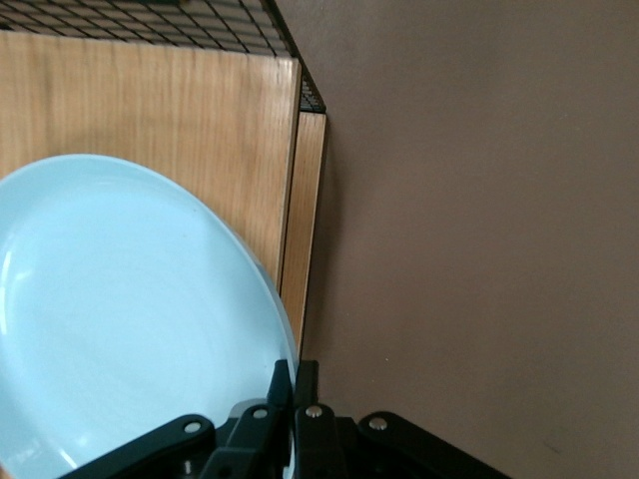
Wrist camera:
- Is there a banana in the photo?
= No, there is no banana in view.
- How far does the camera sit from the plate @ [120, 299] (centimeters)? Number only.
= 17.5
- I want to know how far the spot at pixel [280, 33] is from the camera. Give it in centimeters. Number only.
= 14.2
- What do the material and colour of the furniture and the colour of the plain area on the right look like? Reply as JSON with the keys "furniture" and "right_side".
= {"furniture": "light brown wood or wood-effect", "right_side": "plain brown"}
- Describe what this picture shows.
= A black gripper is at the rim of a pale-blue plate, with light wooden furniture and black wire mesh behind it and a plain brown surface to the right.
